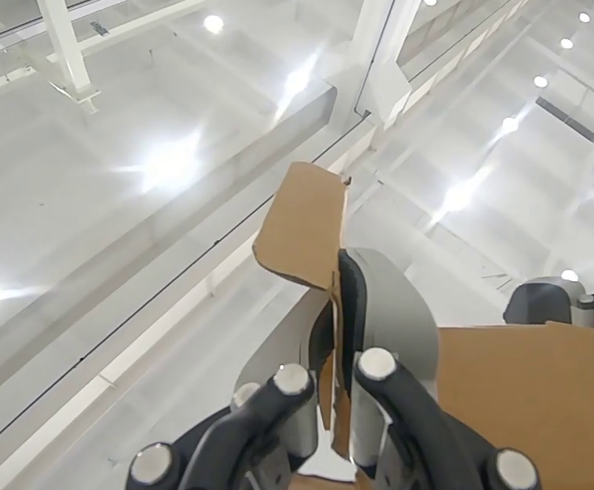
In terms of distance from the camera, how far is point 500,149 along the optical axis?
194.77 inches

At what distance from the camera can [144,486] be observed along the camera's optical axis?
0.067 m

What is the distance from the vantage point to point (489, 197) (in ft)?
15.297

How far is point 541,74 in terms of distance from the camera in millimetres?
5432

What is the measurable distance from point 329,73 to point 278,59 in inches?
29.00

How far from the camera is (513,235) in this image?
4365 mm

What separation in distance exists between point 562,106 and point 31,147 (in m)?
6.517

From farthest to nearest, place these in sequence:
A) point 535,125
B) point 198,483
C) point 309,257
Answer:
point 535,125
point 309,257
point 198,483

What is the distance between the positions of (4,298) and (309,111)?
407.9 cm

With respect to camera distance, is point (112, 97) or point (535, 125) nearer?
point (112, 97)

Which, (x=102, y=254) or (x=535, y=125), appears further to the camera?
(x=535, y=125)

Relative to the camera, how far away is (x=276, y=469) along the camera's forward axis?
80 millimetres

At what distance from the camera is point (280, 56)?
5038 millimetres

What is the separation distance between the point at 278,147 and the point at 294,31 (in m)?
1.623

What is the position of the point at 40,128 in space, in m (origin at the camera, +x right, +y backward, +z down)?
(-2.392, -3.723, -1.105)

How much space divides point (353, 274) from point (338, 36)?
6101 millimetres

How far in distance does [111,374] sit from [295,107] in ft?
12.407

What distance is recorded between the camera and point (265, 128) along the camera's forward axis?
15.562 feet

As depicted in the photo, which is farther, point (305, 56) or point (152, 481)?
point (305, 56)

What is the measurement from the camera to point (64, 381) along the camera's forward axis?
3.432m

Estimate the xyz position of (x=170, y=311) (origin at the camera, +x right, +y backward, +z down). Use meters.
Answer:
(-1.237, -3.928, 0.684)

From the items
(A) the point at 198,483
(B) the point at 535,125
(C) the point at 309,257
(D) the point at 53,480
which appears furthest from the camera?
(B) the point at 535,125

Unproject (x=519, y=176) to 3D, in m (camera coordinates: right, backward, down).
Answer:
(2.953, -4.718, -0.899)
